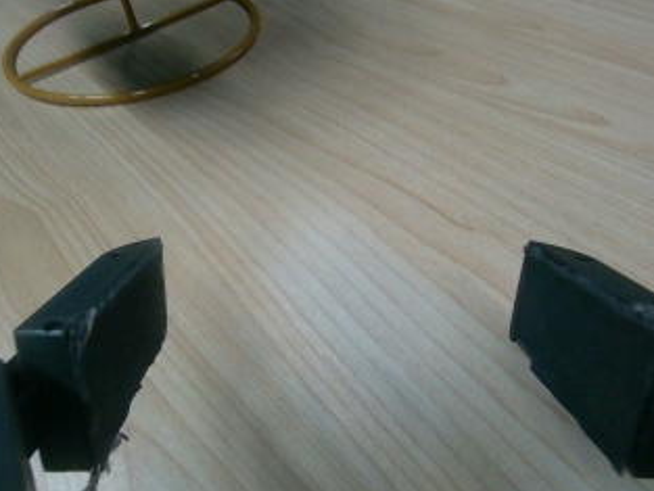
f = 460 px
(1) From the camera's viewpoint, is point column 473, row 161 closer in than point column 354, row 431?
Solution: nope
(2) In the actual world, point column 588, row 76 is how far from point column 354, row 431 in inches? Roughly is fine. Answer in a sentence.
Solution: A string stretched from point column 588, row 76 to point column 354, row 431 would measure 8 inches.
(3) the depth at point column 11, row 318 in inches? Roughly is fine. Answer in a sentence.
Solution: The camera sees point column 11, row 318 at a depth of 6 inches.
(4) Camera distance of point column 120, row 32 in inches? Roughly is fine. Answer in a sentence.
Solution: From where the picture was taken, point column 120, row 32 is about 11 inches away.
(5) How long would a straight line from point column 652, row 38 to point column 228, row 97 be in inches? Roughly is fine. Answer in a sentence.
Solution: Measured in 3D, the distance from point column 652, row 38 to point column 228, row 97 is 9 inches.
